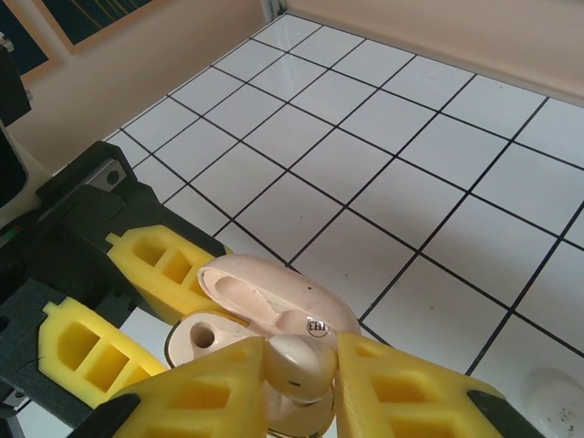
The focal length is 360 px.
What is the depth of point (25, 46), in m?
0.521
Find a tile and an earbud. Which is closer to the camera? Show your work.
Tile: pixel (485, 245), depth ≈ 37.3 cm
Earbud: pixel (301, 364), depth ≈ 8.0 cm
Compare the depths: 8.0 < 37.3
Closer to the camera: earbud
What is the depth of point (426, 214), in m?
0.406
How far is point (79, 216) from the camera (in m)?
0.124
